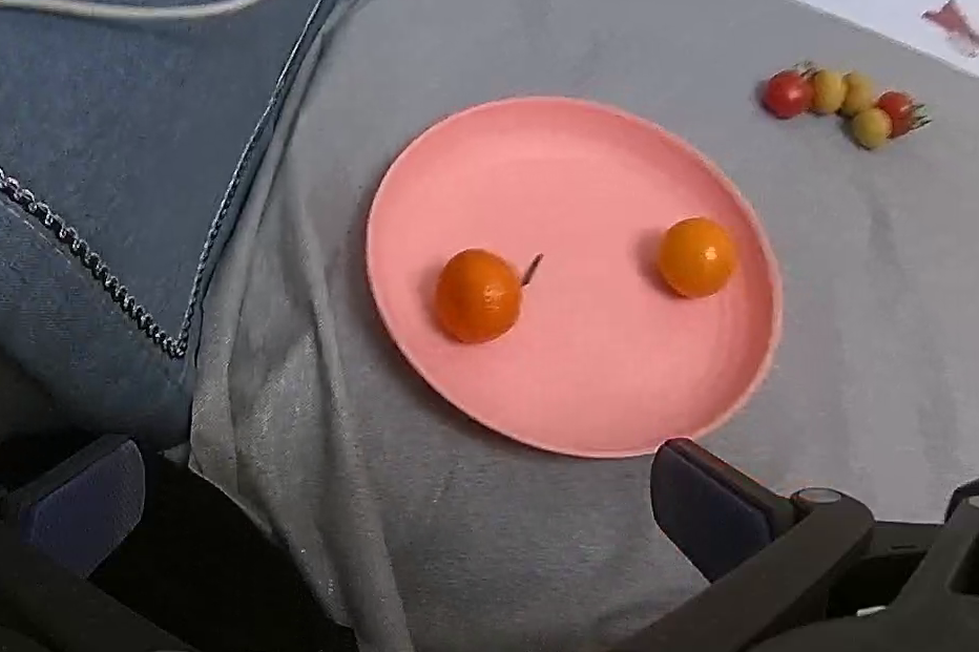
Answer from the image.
Horizontally, relative to the grey cloth located at (x=934, y=361), is the pink plate located at (x=607, y=366) left or right in the picture? -> left
If the blue cushion located at (x=53, y=172) were picked up and set down at the grey cloth located at (x=934, y=361), which way would it have moved across the image: left or right? -> right
hey, quick one: if someone slid the blue cushion located at (x=53, y=172) over to the grey cloth located at (x=934, y=361), would it be getting closer to the camera or farther from it? -> farther
Is the gripper opening of 50 centimetres too narrow to fit around the pink plate located at (x=607, y=366)? Yes or no? -> no
Direction in the image for moving the grey cloth located at (x=934, y=361) to the blue cushion located at (x=53, y=172)? Answer up or down. -> up
Tell me whether the pink plate located at (x=607, y=366) has to head closer to the camera or farther from the camera to reach the blue cushion located at (x=53, y=172). -> closer
To bring the pink plate located at (x=607, y=366) over to the blue cushion located at (x=53, y=172), does the robot need to move it down or up in the image? -> up
